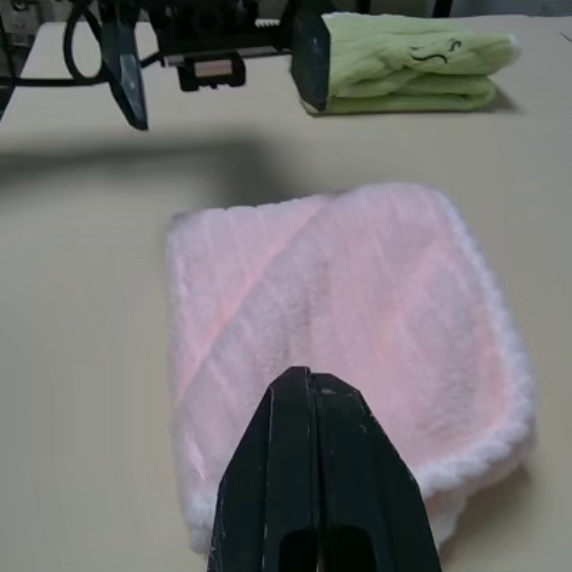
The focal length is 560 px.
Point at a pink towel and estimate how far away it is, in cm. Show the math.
Position in the image: (365, 286)
Edges: (173, 373), (525, 358)
Span in pixels = √((525 − 173)² + (373 − 358)²) = 352 px
Actual span ≈ 13.2 cm
Distance = focal length × actual span / span in pixels = 560 × 13.2 / 352 = 21.0 cm
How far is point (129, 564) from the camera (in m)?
0.18
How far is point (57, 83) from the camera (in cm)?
45.9
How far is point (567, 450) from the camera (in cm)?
22.6
